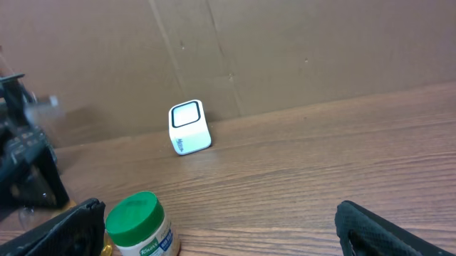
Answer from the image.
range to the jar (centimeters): 25.6
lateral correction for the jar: left
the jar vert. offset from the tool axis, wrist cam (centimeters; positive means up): -14.2
